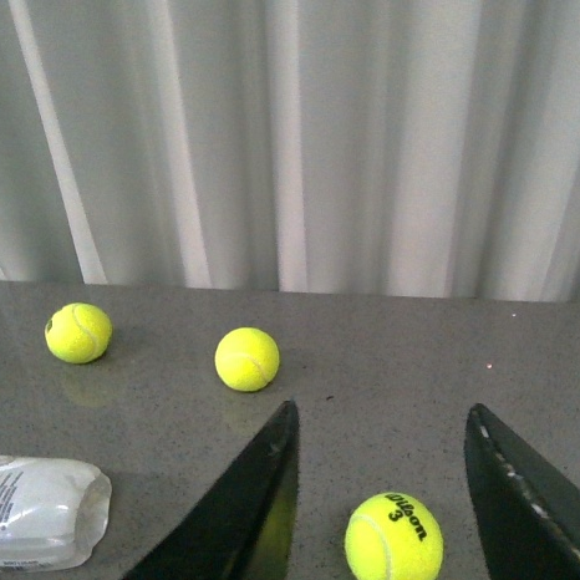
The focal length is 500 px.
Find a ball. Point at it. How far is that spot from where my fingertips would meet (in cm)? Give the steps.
Where the fingertips would meet: pixel (371, 416), depth ≈ 10.0 cm
Ball: pixel (395, 538), depth ≈ 32.0 cm
Forward = object depth - fingertip depth = 32.0 - 10.0 = 22.0 cm
Right of the fingertips ≈ 3.2 cm
Down from the fingertips ≈ 12.9 cm
Distance = sqrt(forward^2 + right^2 + down^2) = sqrt(22.0^2 + 3.2^2 + 12.9^2) = 25.7 cm
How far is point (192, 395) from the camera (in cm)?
52.7
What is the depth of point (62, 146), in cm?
61.6
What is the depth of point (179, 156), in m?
0.631
